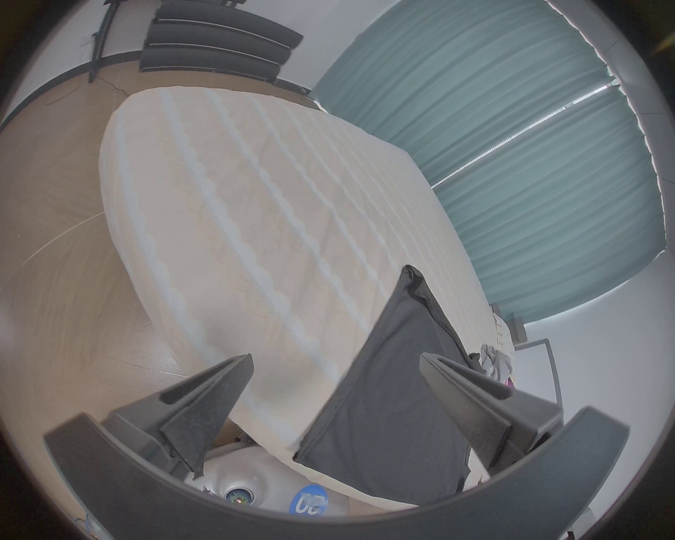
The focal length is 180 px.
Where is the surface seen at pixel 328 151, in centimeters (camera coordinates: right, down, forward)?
(-1.8, -25.6, 34.8)

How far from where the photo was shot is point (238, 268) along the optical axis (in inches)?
6.16

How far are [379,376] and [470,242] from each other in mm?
1720

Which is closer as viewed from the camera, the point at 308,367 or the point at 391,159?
the point at 308,367

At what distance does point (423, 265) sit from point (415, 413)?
1.108ft

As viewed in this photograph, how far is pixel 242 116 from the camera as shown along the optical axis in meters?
0.220

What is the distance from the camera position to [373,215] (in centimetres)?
36.1

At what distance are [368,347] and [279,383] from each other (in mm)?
122

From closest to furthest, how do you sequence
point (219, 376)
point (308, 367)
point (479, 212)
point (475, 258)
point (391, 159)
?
point (219, 376) → point (308, 367) → point (391, 159) → point (479, 212) → point (475, 258)

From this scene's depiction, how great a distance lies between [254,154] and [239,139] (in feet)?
0.114

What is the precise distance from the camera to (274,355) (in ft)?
0.498

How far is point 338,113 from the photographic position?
1500 millimetres

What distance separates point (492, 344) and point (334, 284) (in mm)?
1234

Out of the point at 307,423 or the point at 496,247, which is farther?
the point at 496,247

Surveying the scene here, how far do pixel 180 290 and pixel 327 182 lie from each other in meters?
0.272

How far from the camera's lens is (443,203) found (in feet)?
4.608

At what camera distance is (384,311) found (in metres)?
0.274

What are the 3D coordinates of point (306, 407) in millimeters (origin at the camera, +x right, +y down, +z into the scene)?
(-29, 134, 151)

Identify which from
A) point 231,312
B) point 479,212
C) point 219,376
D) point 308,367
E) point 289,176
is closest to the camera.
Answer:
point 219,376

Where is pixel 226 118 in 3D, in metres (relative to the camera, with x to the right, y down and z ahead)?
(-0.165, -0.228, 0.196)

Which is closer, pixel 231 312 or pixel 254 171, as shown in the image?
pixel 231 312

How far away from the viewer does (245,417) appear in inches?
4.79

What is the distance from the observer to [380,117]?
133.8cm
